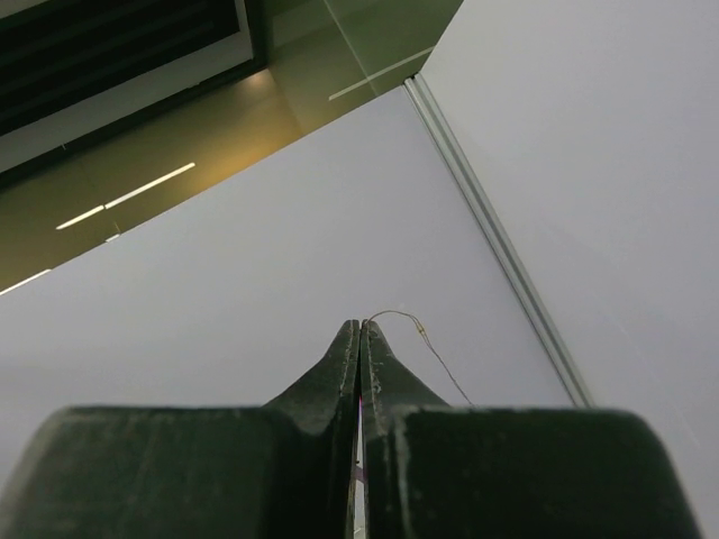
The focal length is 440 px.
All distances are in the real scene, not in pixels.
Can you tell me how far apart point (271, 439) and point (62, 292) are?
33.31 inches

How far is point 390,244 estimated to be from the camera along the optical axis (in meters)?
0.795

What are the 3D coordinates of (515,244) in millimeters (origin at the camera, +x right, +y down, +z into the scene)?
(275, -55, 799)

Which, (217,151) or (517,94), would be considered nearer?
(517,94)

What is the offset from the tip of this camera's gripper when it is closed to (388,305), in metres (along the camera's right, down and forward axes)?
(0.045, 0.038, 0.643)

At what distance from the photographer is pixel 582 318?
71.4 cm

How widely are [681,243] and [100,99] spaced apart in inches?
83.92

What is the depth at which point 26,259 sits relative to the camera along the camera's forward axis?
1.874 meters

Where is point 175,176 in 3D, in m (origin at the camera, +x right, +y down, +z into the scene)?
(-0.854, -0.442, 1.987)

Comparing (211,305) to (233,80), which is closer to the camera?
(211,305)

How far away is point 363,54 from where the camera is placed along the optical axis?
1.592 meters

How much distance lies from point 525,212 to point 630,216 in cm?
21.0

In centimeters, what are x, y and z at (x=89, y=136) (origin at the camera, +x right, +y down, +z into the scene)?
(-121.3, -60.9, 192.2)

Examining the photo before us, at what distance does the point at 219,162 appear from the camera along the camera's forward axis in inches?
79.77

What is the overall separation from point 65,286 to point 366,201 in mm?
526

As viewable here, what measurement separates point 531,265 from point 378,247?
0.276 meters

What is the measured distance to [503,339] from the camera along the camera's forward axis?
0.820 meters

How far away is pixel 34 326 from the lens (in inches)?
28.08

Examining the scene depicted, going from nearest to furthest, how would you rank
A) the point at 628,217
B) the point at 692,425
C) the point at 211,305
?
the point at 628,217 < the point at 692,425 < the point at 211,305

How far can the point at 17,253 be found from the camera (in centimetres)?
187.1

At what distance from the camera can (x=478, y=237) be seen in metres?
0.817

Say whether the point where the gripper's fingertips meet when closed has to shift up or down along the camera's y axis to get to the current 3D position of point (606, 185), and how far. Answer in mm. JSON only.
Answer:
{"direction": "up", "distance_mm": 127}

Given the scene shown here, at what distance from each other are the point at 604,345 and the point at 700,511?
0.299m

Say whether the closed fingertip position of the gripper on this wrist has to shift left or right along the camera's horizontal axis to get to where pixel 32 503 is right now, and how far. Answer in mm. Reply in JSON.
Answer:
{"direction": "left", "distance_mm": 21}

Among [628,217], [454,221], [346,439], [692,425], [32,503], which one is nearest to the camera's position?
[32,503]

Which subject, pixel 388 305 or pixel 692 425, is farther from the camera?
pixel 388 305

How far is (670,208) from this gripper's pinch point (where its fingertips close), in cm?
46.2
